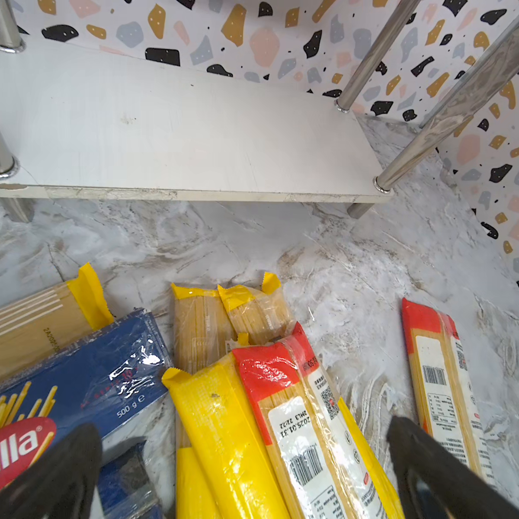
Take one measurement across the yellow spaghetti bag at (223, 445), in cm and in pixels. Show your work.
Real size ≈ 5.4 cm
Endpoints: (196, 455), (259, 433)
Size in pixels = √((259 - 196)² + (455 - 433)²) = 67 px
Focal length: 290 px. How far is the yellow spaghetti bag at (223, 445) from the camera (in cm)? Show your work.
Depth = focal length × real size / size in pixels = 290 × 5.4 / 67 = 23.4 cm
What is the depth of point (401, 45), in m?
0.57
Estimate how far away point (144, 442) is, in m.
0.26
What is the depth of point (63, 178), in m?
0.26
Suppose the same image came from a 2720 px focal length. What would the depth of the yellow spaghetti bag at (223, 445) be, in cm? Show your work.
Depth = focal length × real size / size in pixels = 2720 × 5.4 / 67 = 219.2 cm
